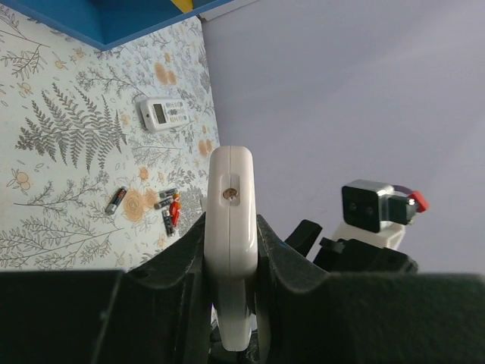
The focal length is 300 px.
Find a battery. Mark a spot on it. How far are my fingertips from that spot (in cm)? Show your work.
Where the fingertips would meet: pixel (233, 220), depth ≈ 14.9 cm
Battery: pixel (115, 202), depth ≈ 36.0 cm
Forward = object depth − fingertip depth = 36.0 − 14.9 = 21.1 cm
Right of the fingertips ≈ -14.6 cm
Down from the fingertips ≈ 0.4 cm
Distance = √(forward² + right² + down²) = √(21.1² + (-14.6)² + 0.4²) = 25.7 cm
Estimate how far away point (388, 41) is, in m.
0.689
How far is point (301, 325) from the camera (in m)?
0.041
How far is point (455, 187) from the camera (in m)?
0.645
